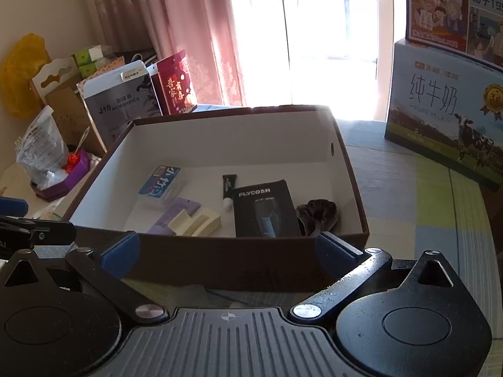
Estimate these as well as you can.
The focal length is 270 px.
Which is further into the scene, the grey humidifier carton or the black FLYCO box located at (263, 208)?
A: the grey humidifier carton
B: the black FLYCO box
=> A: the grey humidifier carton
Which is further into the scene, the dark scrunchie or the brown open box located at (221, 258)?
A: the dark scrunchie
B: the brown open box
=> A: the dark scrunchie
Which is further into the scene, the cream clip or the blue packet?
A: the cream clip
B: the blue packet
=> B: the blue packet
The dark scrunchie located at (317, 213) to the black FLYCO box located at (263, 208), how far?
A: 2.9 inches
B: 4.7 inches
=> A: 2.9 inches
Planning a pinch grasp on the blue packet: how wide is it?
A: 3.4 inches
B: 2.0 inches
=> A: 3.4 inches
